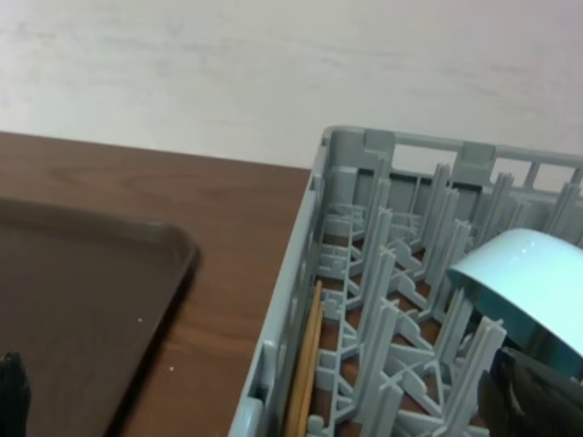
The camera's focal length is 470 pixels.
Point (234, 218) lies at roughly 48.5 cm from the camera.
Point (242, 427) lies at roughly 16.4 cm from the camera.
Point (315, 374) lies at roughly 30.4 cm from the camera.
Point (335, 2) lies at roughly 51.5 cm from the camera.
